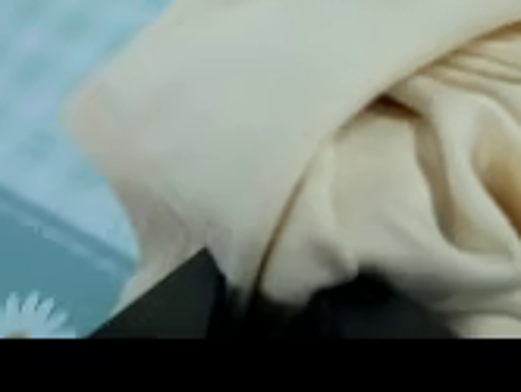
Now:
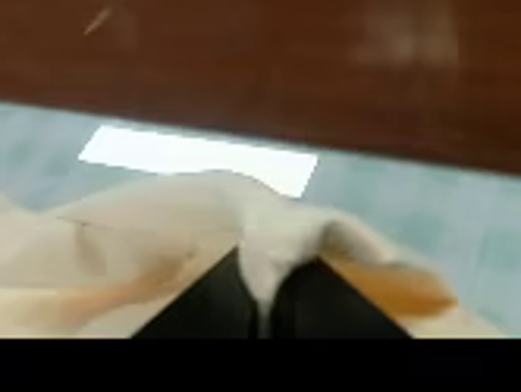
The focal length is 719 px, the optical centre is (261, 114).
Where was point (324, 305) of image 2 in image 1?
on the gripper
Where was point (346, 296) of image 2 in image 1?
on the gripper
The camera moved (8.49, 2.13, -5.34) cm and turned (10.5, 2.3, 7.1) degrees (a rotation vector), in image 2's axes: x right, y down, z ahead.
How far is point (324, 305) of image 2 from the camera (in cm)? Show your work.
Same point in image 1: it moves with the camera, so can't triangulate
Depth by eye ~ 14.6 cm
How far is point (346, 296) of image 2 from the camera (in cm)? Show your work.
Same point in image 1: it moves with the camera, so can't triangulate
Depth by eye ~ 15.1 cm
